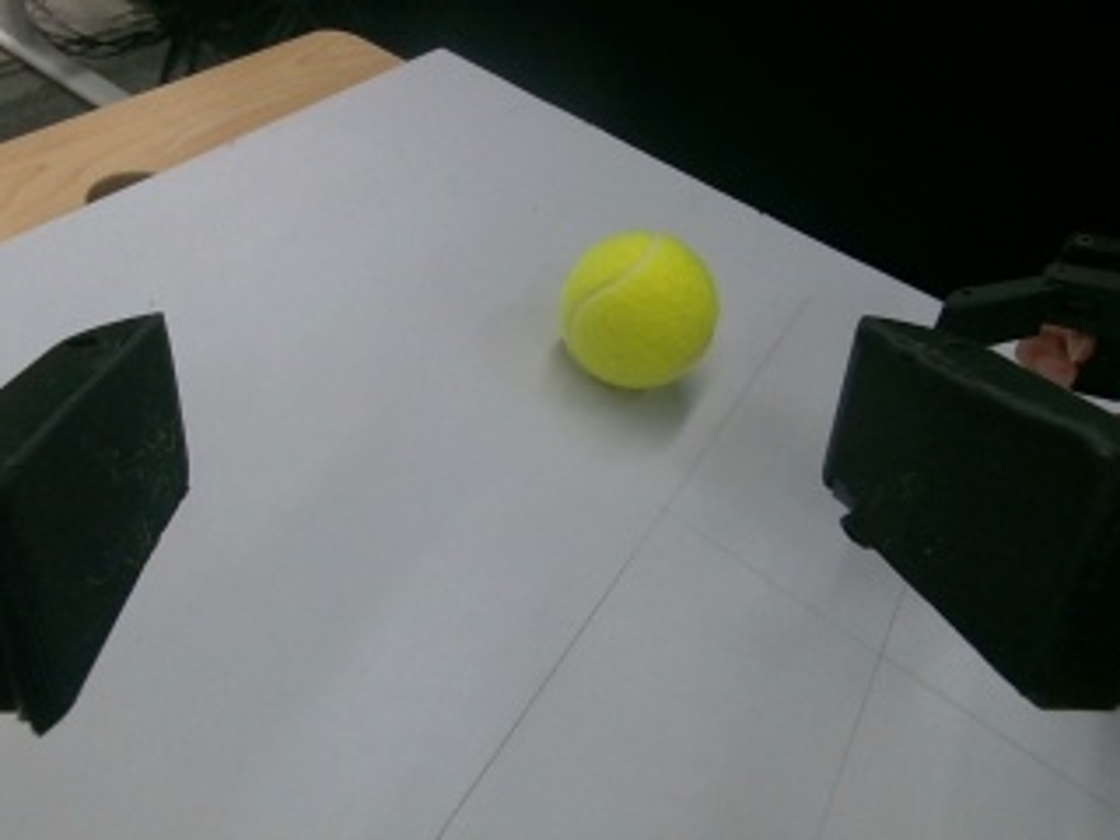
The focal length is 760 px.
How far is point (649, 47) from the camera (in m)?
1.063
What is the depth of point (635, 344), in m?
0.304
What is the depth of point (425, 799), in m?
0.220
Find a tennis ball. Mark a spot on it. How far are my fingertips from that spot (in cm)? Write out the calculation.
Where the fingertips would meet: pixel (491, 387), depth ~ 10.8 cm
Tennis ball: pixel (642, 306), depth ~ 29.9 cm
Ahead = object depth - fingertip depth = 29.9 - 10.8 = 19.1 cm
Right of the fingertips ~ 6.8 cm
Down from the fingertips ~ -4.0 cm
Total distance = sqrt(ahead**2 + right**2 + down**2) = sqrt(19.1**2 + 6.8**2 + (-4.0)**2) = 20.7 cm
